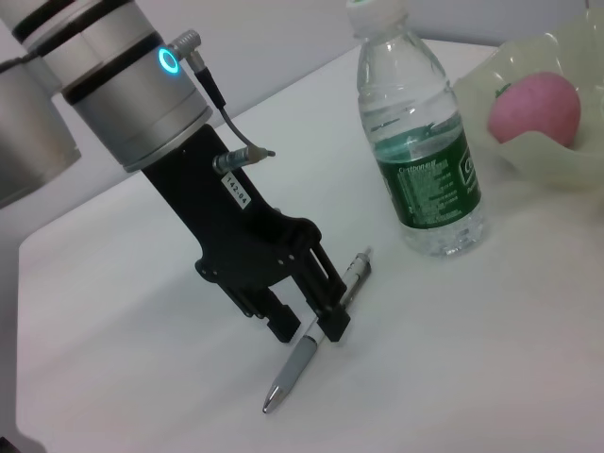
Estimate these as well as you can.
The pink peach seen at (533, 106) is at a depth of 41.4 cm.
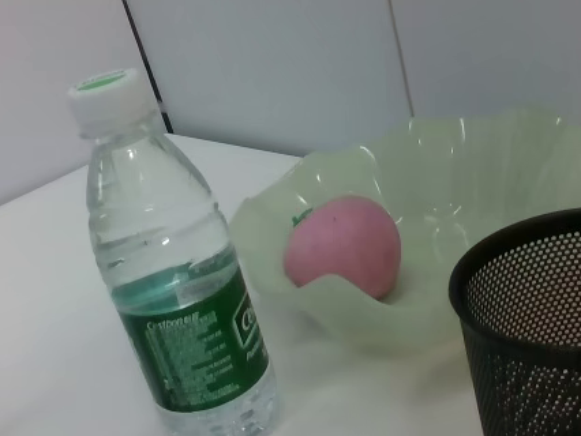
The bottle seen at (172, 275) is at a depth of 34.6 cm.
